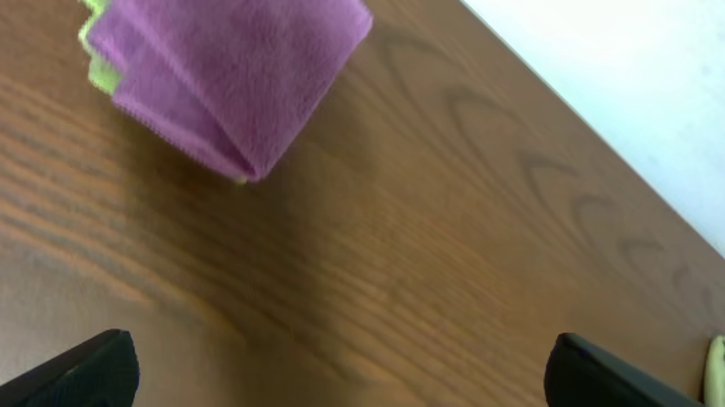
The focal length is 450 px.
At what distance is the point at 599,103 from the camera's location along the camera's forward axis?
520mm

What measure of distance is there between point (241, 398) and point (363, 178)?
0.173 m

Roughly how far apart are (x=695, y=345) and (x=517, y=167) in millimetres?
414

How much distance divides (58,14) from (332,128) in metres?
0.181

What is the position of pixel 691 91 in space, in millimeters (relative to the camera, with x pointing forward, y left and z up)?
(470, -336, 115)

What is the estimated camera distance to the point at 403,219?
1.180ft

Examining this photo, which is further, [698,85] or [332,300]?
[698,85]

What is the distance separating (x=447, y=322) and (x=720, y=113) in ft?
1.235

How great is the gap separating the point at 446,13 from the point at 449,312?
0.886ft

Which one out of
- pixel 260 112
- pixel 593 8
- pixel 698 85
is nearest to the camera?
pixel 260 112

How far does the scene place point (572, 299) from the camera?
47.8cm

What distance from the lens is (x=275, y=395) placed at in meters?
0.285

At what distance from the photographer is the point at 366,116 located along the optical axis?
350 mm

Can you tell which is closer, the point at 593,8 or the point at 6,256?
the point at 6,256

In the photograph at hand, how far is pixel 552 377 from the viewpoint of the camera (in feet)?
0.312

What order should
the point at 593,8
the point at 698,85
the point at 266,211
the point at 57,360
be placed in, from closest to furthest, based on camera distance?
the point at 57,360, the point at 266,211, the point at 593,8, the point at 698,85

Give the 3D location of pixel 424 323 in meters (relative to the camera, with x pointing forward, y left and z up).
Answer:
(0.361, -0.049, -0.096)

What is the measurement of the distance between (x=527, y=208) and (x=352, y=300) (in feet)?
0.726

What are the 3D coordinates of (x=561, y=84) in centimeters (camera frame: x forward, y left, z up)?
(51.0, -22.3, 13.4)

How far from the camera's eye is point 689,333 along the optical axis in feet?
2.035

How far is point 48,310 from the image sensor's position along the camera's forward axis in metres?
0.220

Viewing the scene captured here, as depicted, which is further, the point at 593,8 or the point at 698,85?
the point at 698,85

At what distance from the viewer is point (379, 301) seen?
13.32 inches
